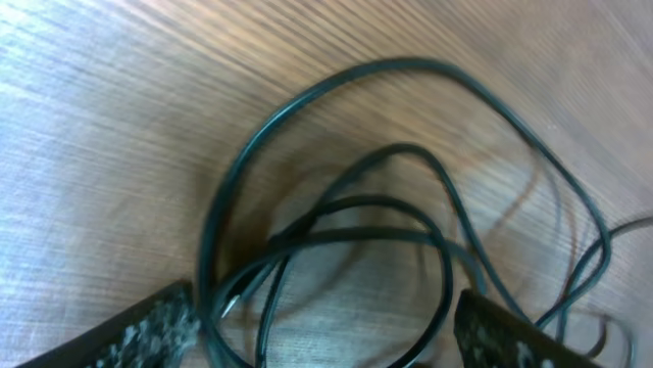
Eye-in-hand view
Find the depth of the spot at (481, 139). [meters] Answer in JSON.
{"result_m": 0.135}

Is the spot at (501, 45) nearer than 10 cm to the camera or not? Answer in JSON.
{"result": false}

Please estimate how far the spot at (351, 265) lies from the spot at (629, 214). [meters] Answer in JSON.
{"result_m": 0.199}

